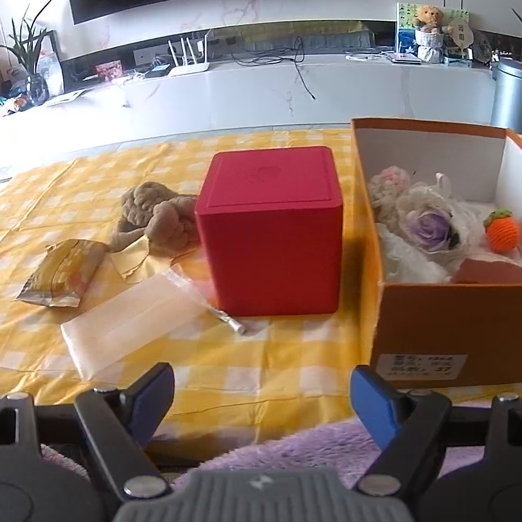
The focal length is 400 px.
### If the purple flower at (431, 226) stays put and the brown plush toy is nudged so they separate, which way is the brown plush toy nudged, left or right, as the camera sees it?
left

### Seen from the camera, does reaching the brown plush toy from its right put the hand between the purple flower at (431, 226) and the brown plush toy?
yes

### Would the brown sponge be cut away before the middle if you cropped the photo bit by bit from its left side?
no

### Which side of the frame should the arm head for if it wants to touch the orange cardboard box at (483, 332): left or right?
right

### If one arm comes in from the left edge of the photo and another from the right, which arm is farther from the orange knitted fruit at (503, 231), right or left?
left

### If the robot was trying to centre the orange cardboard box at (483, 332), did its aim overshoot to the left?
yes

